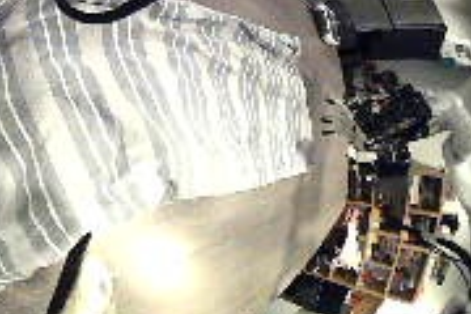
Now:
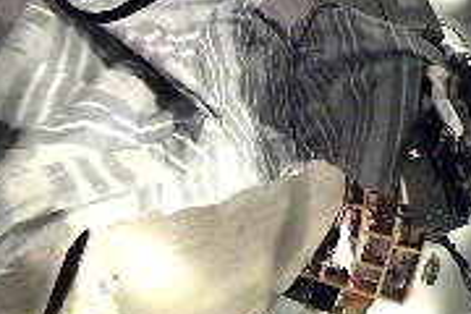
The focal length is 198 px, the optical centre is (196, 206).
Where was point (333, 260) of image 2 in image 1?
[341, 259]
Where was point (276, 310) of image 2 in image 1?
[271, 309]
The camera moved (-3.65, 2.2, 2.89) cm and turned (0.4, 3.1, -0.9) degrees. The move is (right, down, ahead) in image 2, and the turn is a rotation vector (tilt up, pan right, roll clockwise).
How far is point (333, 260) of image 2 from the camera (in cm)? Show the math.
Same point in image 1: (341, 259)
Lens distortion: too large to triangulate
Depth ≈ 140.8 cm
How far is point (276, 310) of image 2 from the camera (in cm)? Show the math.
Same point in image 1: (271, 309)
Lens distortion: too large to triangulate
Depth ≈ 47.3 cm
